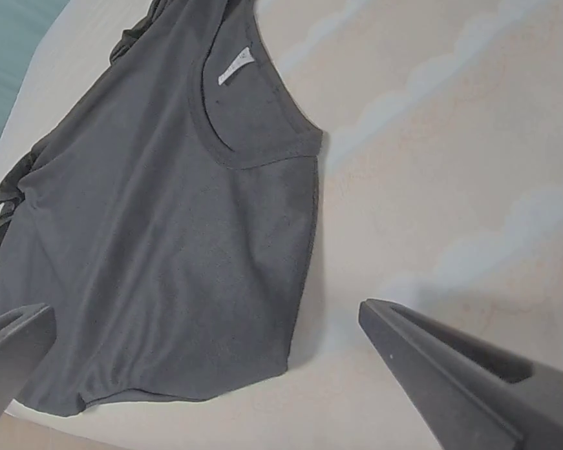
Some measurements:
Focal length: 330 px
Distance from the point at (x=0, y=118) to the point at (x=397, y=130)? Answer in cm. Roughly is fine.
276cm

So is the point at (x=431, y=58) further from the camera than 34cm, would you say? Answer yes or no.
no

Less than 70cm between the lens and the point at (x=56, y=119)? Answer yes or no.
yes

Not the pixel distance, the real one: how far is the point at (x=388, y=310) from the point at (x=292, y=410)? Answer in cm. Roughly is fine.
8cm

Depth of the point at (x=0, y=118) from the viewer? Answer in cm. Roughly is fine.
181cm

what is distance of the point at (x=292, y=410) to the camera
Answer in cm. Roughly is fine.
15cm

